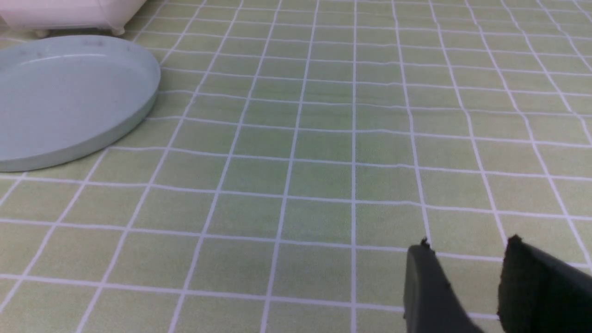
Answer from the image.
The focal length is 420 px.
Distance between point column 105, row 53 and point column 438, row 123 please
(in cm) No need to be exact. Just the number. 33
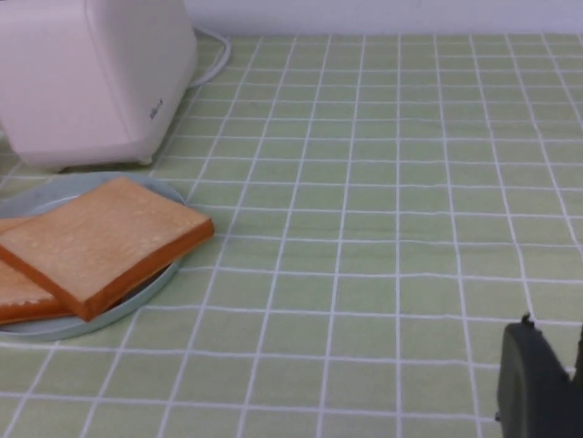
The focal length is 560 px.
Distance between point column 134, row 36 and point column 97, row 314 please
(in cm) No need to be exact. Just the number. 27
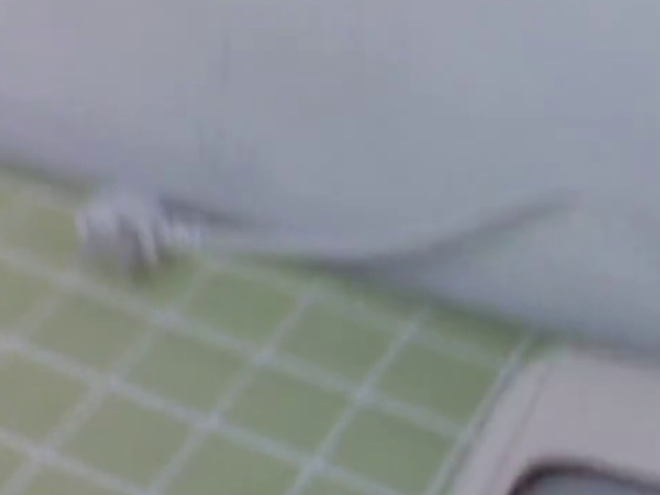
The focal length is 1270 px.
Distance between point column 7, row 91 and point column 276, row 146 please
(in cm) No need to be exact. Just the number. 15
